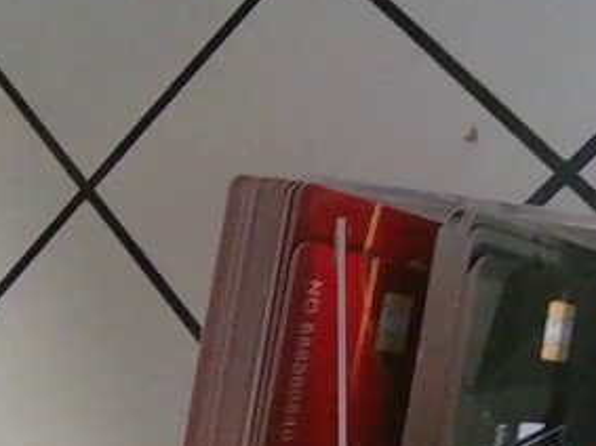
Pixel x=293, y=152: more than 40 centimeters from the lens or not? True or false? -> false
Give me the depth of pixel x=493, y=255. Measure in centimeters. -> 14.0 centimeters
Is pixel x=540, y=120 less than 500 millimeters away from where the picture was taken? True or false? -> true
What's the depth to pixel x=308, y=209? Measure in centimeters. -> 13.8 centimeters
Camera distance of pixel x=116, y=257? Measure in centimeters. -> 25.0 centimeters
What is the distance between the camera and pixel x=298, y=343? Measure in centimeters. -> 13.7 centimeters
